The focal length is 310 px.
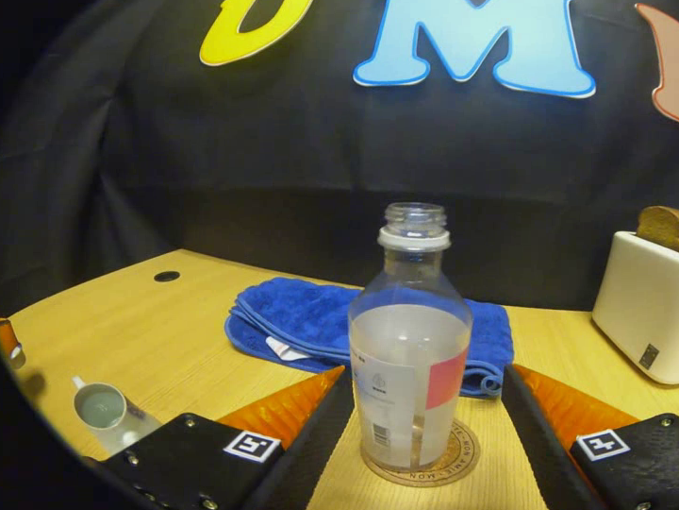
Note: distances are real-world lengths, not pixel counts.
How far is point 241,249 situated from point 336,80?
16.47 inches

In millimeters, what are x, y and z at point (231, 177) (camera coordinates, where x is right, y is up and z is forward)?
(-234, 175, 586)

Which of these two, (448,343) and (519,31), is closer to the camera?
(448,343)

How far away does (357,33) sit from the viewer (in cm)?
39.7

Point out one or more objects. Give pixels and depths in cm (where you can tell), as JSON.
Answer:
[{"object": "folded blue cloth", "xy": [293, 322], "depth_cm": 35.7}, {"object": "clear water bottle", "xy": [410, 350]}, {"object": "teapot", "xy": [101, 407]}, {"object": "white toaster", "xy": [674, 313], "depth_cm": 15.3}, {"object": "round coaster", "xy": [439, 468], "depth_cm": 15.4}]

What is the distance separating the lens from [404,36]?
0.366 metres

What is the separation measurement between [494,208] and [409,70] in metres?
0.281

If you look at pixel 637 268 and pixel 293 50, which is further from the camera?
pixel 293 50

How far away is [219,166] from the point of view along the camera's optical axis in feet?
1.947

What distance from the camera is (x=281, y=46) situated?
0.464 m

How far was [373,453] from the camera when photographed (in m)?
0.161

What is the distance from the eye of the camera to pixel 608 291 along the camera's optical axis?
289 mm

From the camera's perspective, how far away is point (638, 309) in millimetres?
216

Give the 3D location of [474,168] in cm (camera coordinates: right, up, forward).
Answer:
(18.7, 14.1, 38.3)

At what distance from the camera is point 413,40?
0.362 m

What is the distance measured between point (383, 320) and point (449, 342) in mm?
30

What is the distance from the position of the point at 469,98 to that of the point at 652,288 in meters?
0.385
